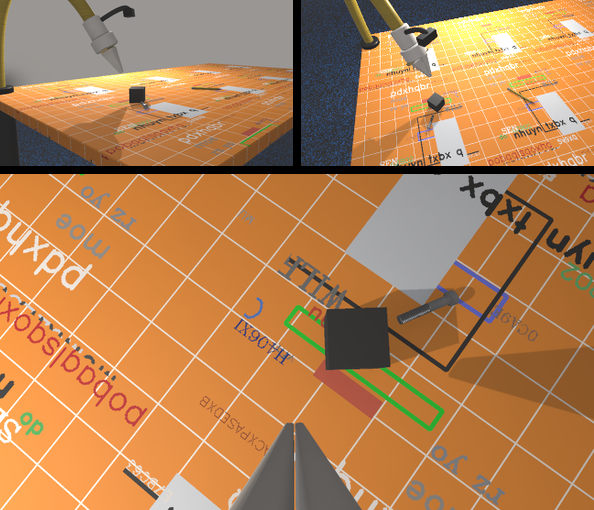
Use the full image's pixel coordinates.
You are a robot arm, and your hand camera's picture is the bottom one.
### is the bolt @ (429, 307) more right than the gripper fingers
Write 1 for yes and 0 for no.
1

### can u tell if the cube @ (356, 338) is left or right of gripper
Right!

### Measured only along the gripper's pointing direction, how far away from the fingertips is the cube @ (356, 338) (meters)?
About 0.058 meters.

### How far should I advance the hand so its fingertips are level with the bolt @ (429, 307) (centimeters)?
Roughly 9.7 centimeters.

